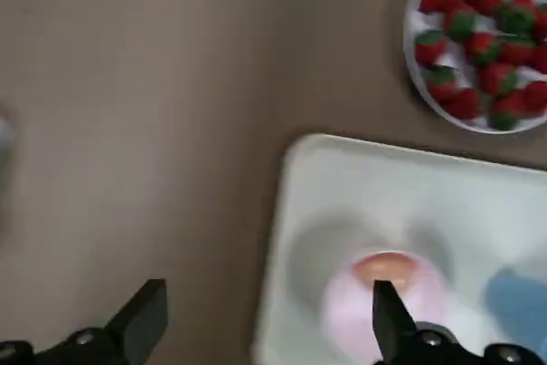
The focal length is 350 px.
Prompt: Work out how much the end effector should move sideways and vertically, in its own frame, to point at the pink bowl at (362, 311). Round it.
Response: 3 in right and 5 in down

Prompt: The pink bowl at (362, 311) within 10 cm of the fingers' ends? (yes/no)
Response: no

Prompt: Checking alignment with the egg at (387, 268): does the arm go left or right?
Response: right

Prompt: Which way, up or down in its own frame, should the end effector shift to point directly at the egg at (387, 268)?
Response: down

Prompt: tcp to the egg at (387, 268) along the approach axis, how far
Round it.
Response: approx. 8 in

